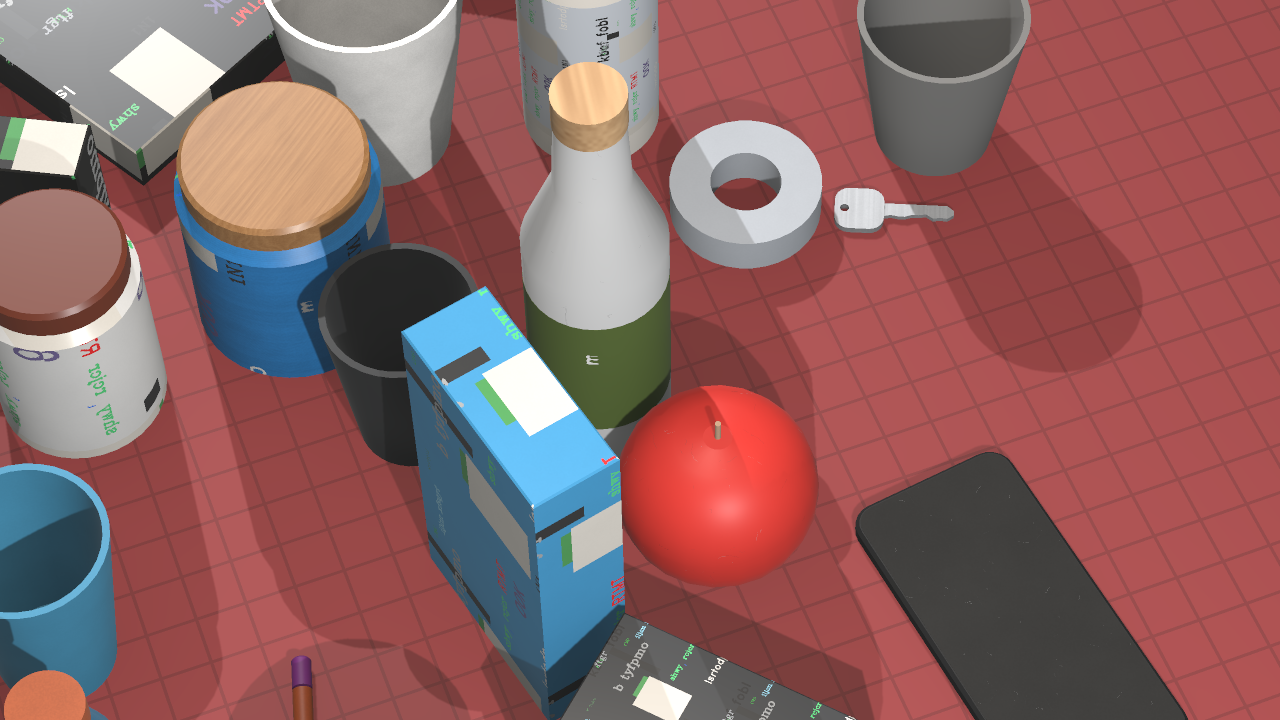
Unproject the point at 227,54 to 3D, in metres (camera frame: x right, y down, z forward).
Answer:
(-0.189, -0.140, 1.534)

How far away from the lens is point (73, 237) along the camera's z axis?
137.5cm

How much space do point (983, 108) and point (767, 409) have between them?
0.640 ft

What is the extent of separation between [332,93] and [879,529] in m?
0.304

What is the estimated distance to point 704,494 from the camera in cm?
134.8

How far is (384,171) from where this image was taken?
1511 millimetres

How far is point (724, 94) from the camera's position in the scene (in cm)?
155.0

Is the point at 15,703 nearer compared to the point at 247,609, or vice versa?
the point at 15,703

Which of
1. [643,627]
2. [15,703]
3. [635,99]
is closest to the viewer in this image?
[15,703]

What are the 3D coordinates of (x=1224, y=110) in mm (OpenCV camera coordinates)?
(269, -115, 1541)

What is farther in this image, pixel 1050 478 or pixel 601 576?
pixel 1050 478

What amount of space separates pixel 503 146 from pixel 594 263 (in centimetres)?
23.6

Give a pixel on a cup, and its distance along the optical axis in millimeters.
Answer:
(47, 567), 1383 millimeters

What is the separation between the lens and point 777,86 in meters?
1.552

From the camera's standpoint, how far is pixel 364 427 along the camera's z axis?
142.4 cm

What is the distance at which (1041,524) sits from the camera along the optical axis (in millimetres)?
1412

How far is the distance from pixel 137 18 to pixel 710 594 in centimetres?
39.3

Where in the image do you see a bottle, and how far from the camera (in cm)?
(598,260), 131.1 cm

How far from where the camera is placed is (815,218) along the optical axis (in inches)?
58.96
